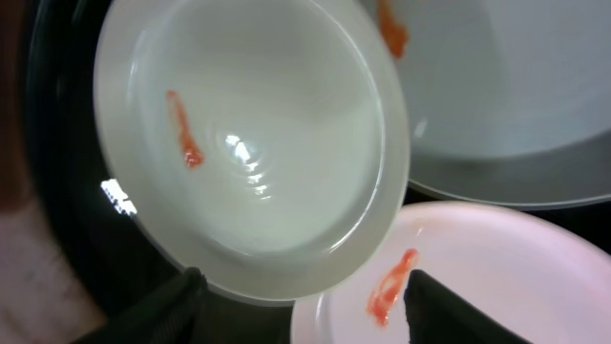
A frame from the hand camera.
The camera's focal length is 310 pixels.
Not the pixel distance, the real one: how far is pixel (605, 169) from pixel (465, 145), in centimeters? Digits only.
5.5
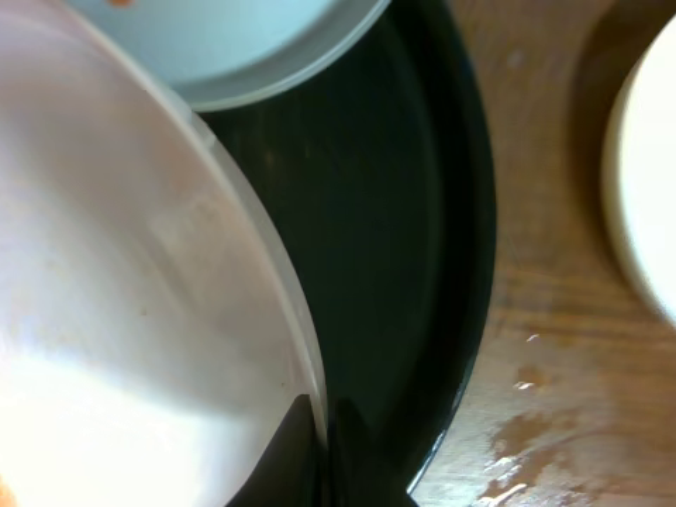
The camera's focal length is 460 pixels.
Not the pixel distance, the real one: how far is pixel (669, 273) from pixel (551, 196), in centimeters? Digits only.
7.1
